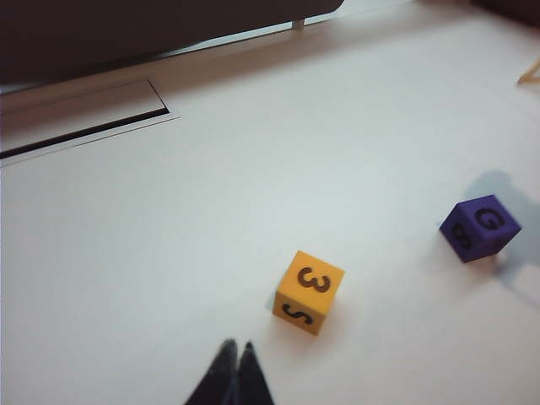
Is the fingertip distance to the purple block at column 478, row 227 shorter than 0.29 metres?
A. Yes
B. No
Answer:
B
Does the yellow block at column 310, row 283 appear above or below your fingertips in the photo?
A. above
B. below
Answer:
A
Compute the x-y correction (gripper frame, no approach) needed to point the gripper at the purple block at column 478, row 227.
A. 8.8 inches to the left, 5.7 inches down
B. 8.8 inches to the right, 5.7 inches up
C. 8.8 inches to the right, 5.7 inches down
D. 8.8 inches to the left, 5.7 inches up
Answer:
C
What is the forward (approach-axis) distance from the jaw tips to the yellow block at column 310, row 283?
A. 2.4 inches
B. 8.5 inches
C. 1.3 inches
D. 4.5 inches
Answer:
B
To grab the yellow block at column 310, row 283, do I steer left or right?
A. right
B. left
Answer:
A
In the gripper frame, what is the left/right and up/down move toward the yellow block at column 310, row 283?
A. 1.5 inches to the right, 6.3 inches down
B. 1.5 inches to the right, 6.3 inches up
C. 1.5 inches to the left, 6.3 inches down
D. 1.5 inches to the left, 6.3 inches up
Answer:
A
